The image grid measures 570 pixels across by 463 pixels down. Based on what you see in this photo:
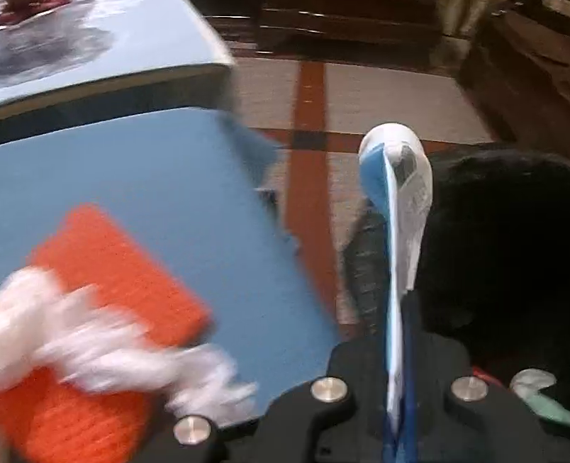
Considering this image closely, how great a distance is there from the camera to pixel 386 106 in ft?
5.136

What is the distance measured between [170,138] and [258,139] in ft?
0.478

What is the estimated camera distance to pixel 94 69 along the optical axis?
52.3 cm

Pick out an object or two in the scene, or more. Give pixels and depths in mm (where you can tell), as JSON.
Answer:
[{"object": "black-lined bin", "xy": [544, 245], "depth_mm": 386}, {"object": "blue table", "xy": [5, 196]}, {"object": "orange cloth", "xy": [125, 272], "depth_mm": 255}]

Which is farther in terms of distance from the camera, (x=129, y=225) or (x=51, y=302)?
(x=129, y=225)

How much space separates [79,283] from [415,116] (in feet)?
4.892

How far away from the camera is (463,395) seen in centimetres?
7.2

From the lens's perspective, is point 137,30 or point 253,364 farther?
point 137,30

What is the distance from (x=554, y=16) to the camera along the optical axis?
1437 millimetres

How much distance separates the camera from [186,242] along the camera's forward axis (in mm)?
306

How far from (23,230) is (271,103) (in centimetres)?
132.9

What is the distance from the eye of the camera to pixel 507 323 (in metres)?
0.436

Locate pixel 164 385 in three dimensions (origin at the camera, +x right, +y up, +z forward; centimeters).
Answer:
(-5.9, -7.1, 19.1)

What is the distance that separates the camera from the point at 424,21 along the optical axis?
1730 millimetres

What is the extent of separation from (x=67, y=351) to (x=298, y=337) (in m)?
0.132

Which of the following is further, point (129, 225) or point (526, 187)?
point (526, 187)

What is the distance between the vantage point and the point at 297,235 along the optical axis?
104.8cm

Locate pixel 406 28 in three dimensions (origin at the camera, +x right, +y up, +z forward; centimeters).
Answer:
(51.4, 91.5, 175.9)
